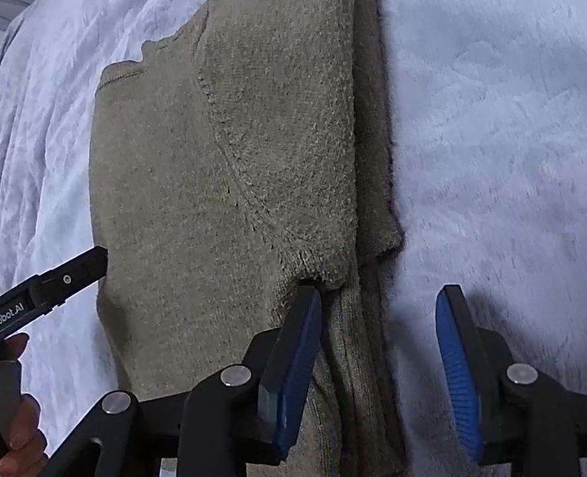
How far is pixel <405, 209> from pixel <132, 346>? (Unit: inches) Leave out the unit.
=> 7.0
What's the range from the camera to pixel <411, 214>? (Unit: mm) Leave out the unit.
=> 157
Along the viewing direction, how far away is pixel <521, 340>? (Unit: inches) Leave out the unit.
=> 4.6
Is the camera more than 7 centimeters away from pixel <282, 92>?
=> Yep
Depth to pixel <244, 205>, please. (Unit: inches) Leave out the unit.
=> 6.9
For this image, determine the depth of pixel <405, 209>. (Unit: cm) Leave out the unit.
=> 15.9
